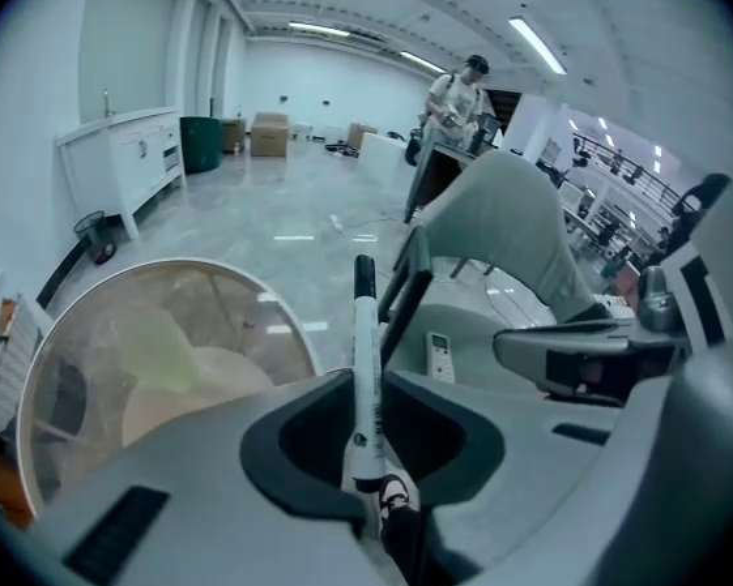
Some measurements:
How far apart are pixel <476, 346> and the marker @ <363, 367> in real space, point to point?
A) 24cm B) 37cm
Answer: B
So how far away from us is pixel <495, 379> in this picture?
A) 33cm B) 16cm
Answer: A
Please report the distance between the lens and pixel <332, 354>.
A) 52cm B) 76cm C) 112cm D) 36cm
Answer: B
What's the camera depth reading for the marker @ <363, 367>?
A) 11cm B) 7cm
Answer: A
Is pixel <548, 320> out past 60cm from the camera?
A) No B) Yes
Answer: B
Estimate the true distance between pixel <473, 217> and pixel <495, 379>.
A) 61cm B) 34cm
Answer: B
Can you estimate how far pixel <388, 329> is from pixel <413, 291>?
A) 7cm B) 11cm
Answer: A
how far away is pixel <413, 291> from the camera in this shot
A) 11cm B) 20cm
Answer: B
